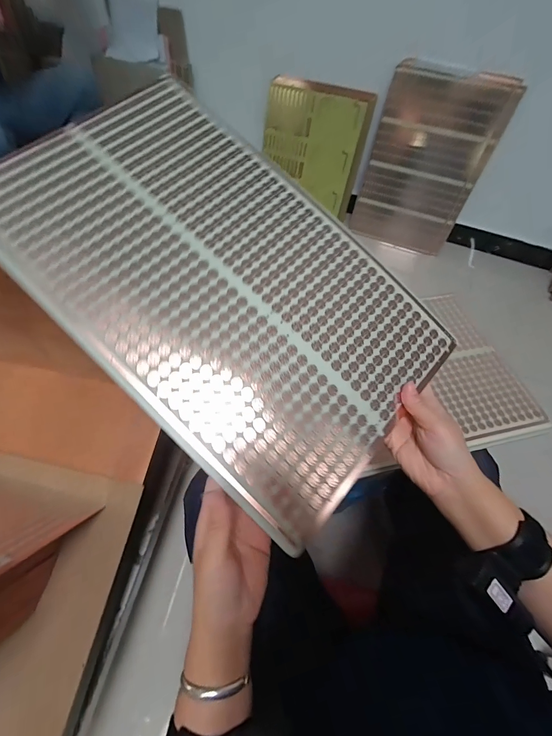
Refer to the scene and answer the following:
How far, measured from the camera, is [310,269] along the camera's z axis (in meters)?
0.341

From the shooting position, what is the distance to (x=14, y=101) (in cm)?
106.1

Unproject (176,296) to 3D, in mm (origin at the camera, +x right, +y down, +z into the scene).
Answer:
(-102, -74, 312)

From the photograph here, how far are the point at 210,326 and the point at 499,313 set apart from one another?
5.645 ft

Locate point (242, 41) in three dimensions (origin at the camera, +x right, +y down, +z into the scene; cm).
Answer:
(-17.4, -171.5, 160.0)

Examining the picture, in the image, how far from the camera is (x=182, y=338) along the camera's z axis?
301 mm

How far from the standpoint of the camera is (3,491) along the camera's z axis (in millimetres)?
463

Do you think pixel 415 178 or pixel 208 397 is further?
pixel 415 178

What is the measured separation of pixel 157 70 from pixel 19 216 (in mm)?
1636

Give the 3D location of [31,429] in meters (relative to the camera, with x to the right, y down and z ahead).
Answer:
(-0.432, 0.108, 0.537)

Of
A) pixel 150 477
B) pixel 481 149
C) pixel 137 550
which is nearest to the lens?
pixel 150 477

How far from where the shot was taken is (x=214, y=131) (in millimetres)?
370

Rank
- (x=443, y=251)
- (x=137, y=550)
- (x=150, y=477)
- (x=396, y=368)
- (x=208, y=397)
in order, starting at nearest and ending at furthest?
(x=208, y=397)
(x=396, y=368)
(x=150, y=477)
(x=137, y=550)
(x=443, y=251)

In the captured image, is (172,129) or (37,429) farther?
(37,429)

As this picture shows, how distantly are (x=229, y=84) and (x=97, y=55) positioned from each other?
0.672 meters

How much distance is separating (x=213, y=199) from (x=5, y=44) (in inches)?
80.44

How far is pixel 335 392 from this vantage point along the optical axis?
315mm

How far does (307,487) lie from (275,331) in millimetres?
157

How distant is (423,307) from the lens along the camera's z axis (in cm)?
35.4

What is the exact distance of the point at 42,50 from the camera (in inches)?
58.96

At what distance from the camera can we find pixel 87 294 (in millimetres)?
299

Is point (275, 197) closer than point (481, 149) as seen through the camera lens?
Yes

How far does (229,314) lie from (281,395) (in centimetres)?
9.9
